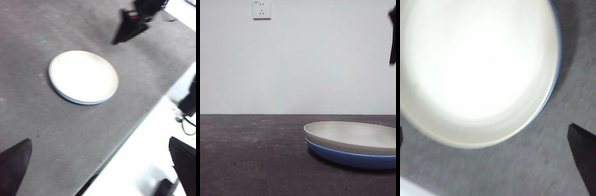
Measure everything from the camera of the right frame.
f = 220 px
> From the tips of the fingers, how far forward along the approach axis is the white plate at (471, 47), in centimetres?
About 15.6 cm.
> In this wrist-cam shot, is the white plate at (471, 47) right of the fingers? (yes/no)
No.
